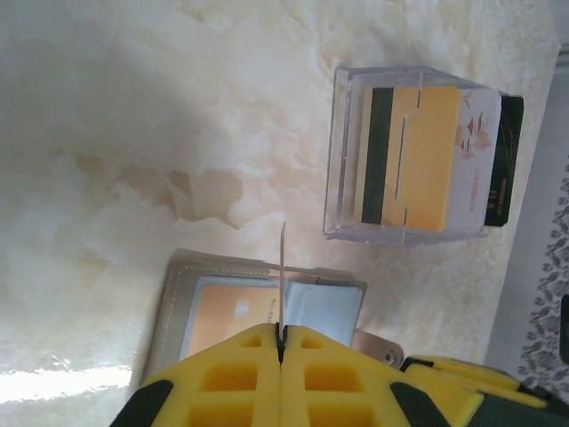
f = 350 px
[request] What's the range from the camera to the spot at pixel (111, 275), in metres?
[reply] ~0.138 m
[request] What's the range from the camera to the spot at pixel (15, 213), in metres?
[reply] ~0.114 m
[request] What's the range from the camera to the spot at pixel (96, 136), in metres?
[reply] ~0.127 m
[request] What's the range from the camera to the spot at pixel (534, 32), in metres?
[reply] ~0.481 m
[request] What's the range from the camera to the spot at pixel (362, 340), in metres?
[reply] ~0.268 m
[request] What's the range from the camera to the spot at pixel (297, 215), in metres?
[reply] ~0.206 m
